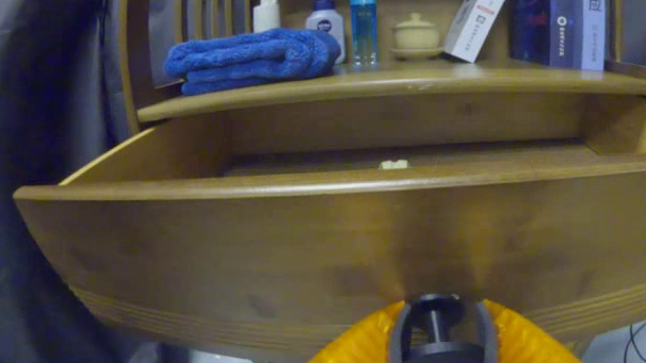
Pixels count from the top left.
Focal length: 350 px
Q: Which of these is closer to the viewer: the point at (371, 109) or the countertop @ (416, 81)?
A. the countertop @ (416, 81)
B. the point at (371, 109)
A: A. the countertop @ (416, 81)
Q: Guess how far the wooden drawer @ (405, 248) is from the lens.
A. 12 cm
B. 20 cm
A: A. 12 cm
Q: Guess how far the point at (482, 112) is from the lens.
A. 18 cm
B. 37 cm
A: B. 37 cm
Q: If you stretched a string from the countertop @ (416, 81) straight to the wooden drawer @ (405, 248), how long would it be?
A. 10 cm
B. 3 cm
C. 5 cm
D. 18 cm
A: D. 18 cm
Q: does the point at (591, 307) exceed 20 cm in distance from the camera
A. No
B. Yes
A: A. No
